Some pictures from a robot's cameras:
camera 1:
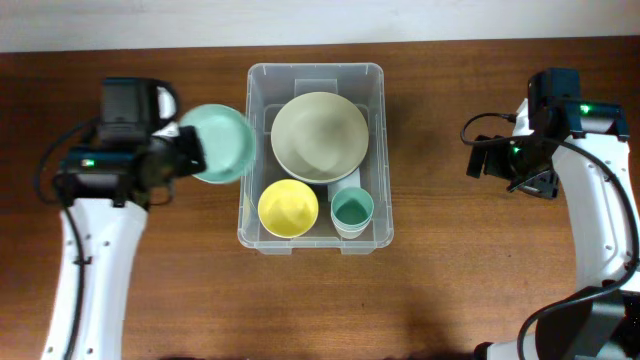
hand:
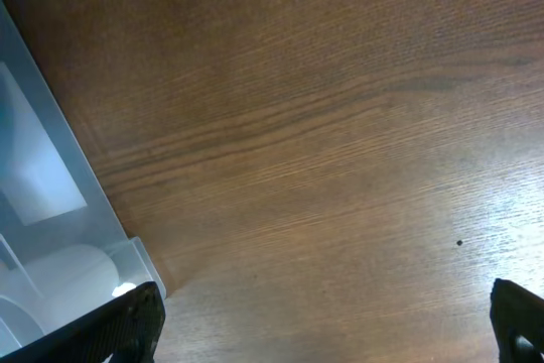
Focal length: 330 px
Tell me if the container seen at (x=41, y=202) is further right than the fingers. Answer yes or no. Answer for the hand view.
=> No.
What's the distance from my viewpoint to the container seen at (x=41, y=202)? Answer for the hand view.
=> About 0.284 meters.
